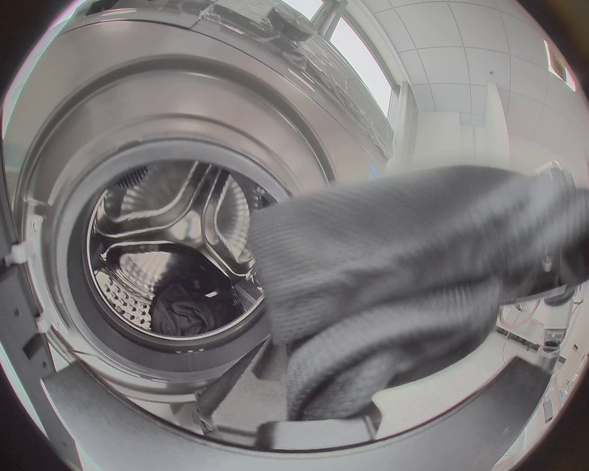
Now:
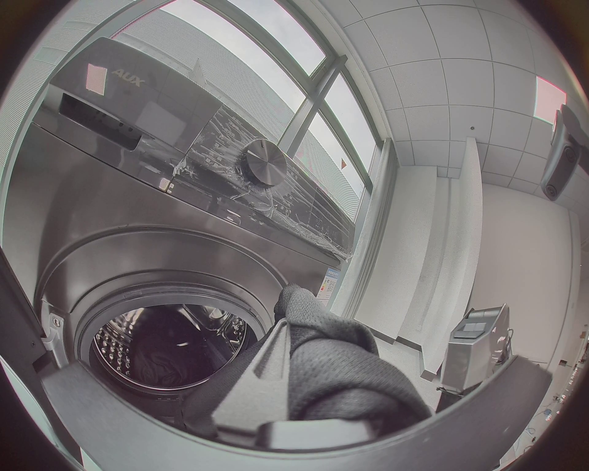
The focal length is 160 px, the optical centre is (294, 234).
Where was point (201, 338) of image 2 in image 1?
[229, 286]
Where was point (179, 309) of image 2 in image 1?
[202, 251]
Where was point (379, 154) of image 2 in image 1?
[396, 98]
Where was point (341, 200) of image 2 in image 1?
hidden
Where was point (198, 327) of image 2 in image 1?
[226, 274]
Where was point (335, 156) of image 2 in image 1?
hidden
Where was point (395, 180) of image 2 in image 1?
[417, 126]
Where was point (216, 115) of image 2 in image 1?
out of view
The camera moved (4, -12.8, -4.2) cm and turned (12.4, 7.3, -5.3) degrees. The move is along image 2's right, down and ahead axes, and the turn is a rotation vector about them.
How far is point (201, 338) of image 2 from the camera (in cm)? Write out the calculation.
Match in image 1: (229, 286)
Lens distortion: too large to triangulate
Depth by eye ≈ 44.7 cm
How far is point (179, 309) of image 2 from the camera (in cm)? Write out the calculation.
Match in image 1: (202, 251)
Lens distortion: too large to triangulate
Depth by eye ≈ 39.7 cm
